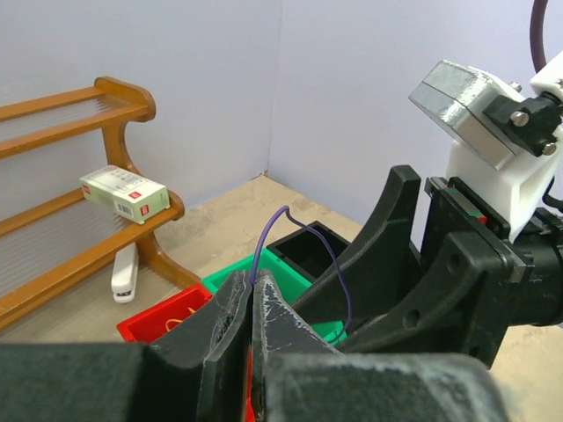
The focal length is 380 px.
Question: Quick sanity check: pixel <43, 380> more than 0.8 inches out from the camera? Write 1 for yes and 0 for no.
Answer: 1

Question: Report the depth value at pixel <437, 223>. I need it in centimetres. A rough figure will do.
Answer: 19 centimetres

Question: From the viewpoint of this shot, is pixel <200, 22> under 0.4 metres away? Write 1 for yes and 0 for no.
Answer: 0

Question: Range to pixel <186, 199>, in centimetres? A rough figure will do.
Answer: 78 centimetres

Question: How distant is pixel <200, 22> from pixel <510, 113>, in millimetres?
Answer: 608 millimetres

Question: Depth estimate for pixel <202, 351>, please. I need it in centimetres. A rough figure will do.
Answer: 7 centimetres

